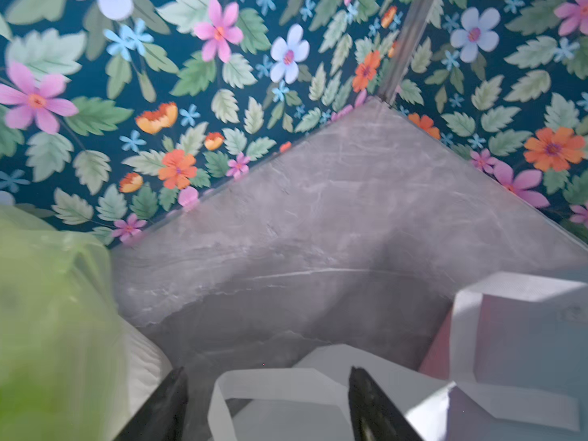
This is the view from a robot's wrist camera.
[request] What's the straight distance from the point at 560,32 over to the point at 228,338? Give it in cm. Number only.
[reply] 75.0
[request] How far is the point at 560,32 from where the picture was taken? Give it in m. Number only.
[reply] 0.523
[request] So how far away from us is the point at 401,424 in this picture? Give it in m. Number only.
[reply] 0.068
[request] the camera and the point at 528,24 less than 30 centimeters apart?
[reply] Nope.
